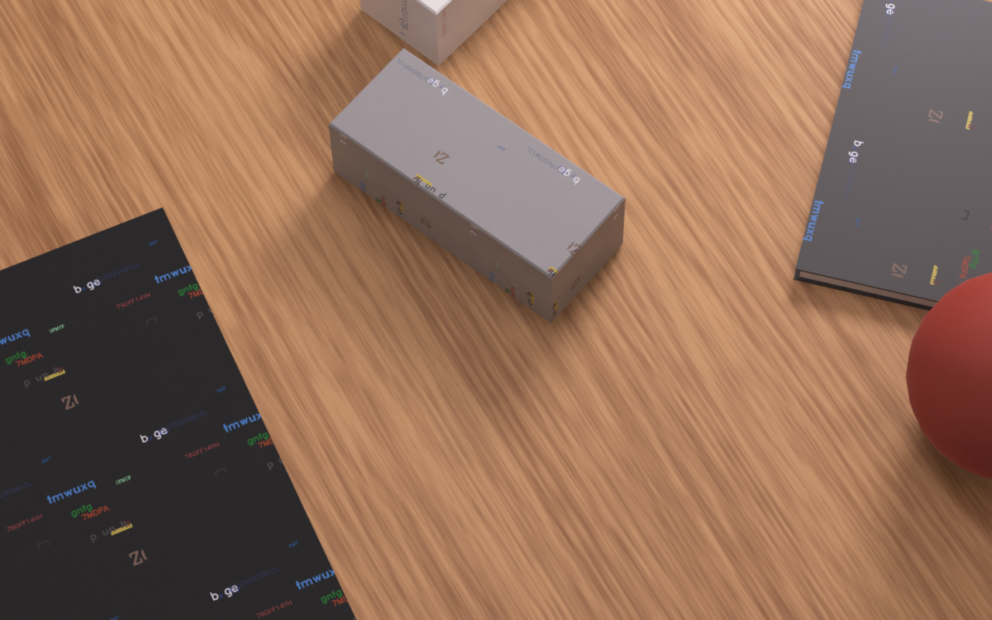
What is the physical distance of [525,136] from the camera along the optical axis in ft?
3.90

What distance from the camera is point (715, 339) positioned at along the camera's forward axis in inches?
46.74

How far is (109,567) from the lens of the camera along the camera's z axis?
43.74 inches

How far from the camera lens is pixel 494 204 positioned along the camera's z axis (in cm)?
117.4

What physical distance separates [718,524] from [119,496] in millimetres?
230

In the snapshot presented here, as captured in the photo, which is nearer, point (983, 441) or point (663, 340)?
point (983, 441)

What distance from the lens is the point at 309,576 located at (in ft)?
3.64

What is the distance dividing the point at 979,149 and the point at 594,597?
9.96 inches

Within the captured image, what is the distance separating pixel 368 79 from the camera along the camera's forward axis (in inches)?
49.14

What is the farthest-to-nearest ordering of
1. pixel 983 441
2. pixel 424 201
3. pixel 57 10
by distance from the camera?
pixel 57 10 > pixel 424 201 > pixel 983 441

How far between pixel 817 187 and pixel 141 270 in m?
0.28

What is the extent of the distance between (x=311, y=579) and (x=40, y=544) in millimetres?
104

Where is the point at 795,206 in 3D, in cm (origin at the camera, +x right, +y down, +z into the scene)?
(12.3, -4.2, 121.7)

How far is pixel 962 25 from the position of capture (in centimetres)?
124.8

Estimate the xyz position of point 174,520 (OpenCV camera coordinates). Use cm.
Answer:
(-12.1, 8.0, 112.0)

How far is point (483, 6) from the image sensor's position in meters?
1.25

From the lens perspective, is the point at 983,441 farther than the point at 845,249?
No
